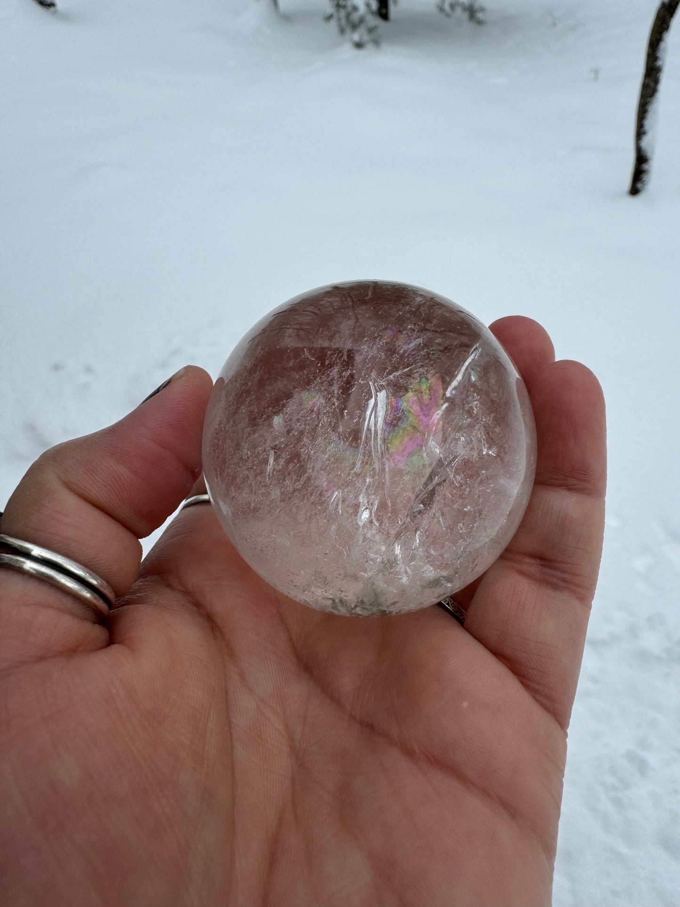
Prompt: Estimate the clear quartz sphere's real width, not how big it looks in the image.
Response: 5.8 cm

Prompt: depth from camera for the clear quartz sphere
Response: 16.0 cm

